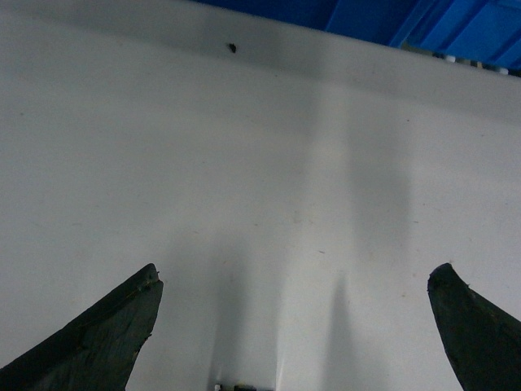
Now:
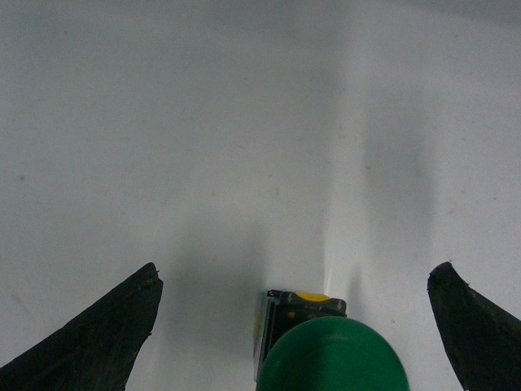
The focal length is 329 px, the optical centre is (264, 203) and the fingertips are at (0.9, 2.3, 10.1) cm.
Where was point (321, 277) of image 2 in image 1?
[273, 370]
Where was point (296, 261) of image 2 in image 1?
[248, 352]
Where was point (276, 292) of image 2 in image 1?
[223, 386]
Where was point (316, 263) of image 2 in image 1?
[268, 355]
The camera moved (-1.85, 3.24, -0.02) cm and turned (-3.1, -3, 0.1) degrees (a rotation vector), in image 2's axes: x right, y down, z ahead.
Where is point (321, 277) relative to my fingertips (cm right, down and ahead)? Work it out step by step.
In image 1: (273, 370)
Lens distortion: small
Corrected for the turn = (273, 370) rotated by (3.1, 3, -0.1) degrees = (290, 349)
Shift in y = 349 - 277 = 72 px
Pixels from centre = 349 - 203 = 146 px
Depth = (focal length * move down - pixels from centre * move ahead) / shift = (329 * 3.24 - 146 * (-0.02)) / 72 = (1065.96 - (-2.92)) / 72 = 1068.88 / 72 = 14.8 cm
Right of the camera = (x - centre x) * depth / focal length = (321 - 264) * 14.8 / 329 = 2.6 cm
Down from the camera = (y - centre y) * depth / focal length = (277 - 203) * 14.8 / 329 = 3.3 cm
Offset = (right, down, depth) - fingertips = (2.6, 3.3, 14.8) - (0.9, 2.3, 10.1) = (1.7, 1.0, 4.7) cm
Between the fingers? no
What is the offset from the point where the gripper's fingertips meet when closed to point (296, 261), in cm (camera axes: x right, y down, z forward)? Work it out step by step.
In image 1: (248, 352)
Lens distortion: small
Corrected for the turn = (248, 352) rotated by (3.1, 3, -0.1) degrees = (266, 331)
Shift in y = 331 - 261 = 70 px
Pixels from centre = 331 - 203 = 128 px
Depth = (focal length * move down - pixels from centre * move ahead) / shift = (329 * 3.24 - 128 * (-0.02)) / 70 = (1065.96 - (-2.56)) / 70 = 1068.52 / 70 = 15.3 cm
Right of the camera = (x - centre x) * depth / focal length = (296 - 264) * 15.3 / 329 = 1.5 cm
Down from the camera = (y - centre y) * depth / focal length = (261 - 203) * 15.3 / 329 = 2.7 cm
Offset = (right, down, depth) - fingertips = (1.5, 2.7, 15.3) - (0.9, 2.3, 10.1) = (0.6, 0.4, 5.2) cm
Between the fingers? no
